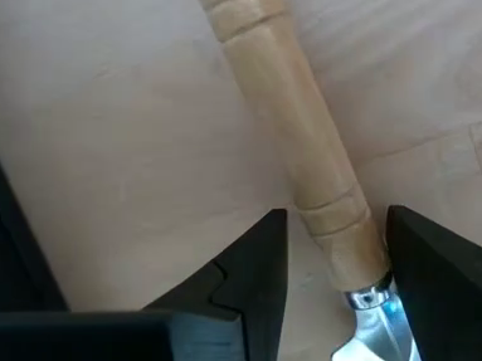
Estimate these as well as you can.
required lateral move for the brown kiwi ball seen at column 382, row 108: not in this picture
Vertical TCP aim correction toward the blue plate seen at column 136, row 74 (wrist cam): not visible
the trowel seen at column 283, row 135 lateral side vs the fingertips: left
